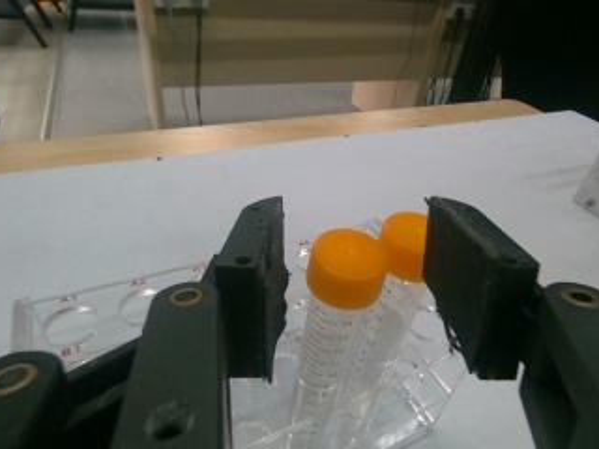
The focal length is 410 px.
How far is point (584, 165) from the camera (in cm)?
46.1
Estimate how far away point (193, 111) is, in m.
1.568
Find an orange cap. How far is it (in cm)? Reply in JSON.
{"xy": [345, 272], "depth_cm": 10.2}
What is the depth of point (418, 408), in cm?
20.2
